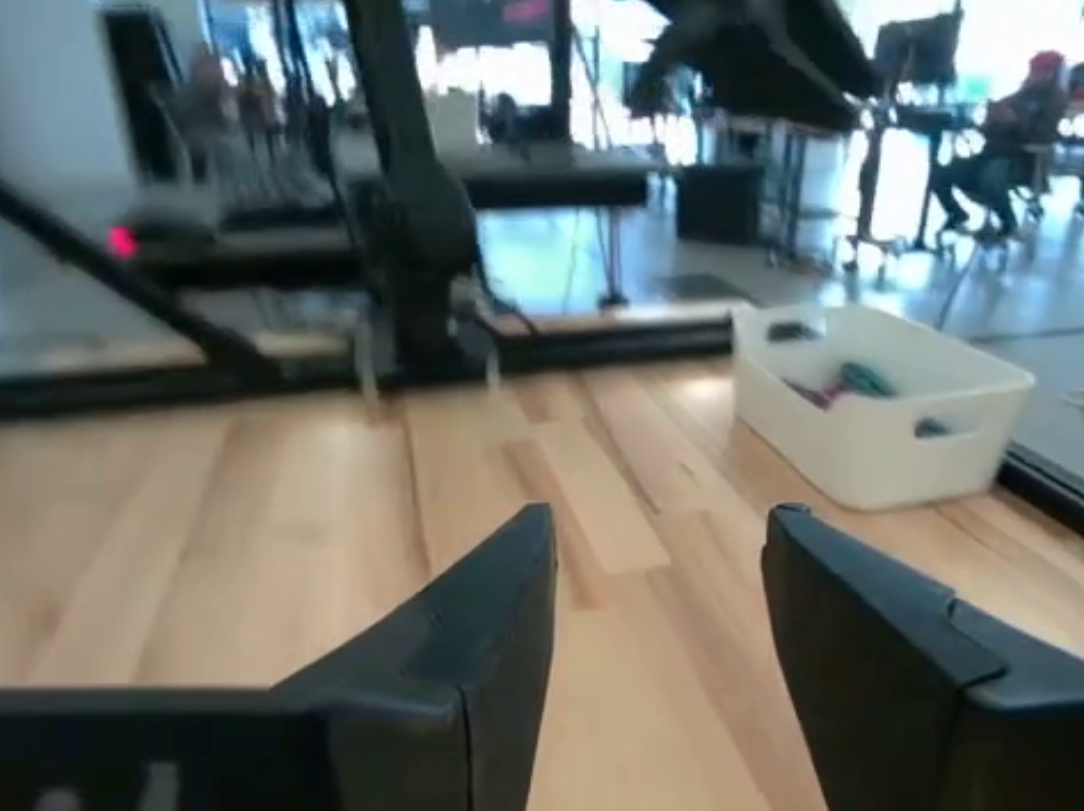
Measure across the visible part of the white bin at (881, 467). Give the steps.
Actual span ≈ 19.7 cm
Edges: (736, 353), (997, 463)
Span in the image = √((997 - 736)² + (463 - 353)²) = 283 px
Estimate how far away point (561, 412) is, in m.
0.606
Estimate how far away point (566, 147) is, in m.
1.191
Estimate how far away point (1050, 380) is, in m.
2.814
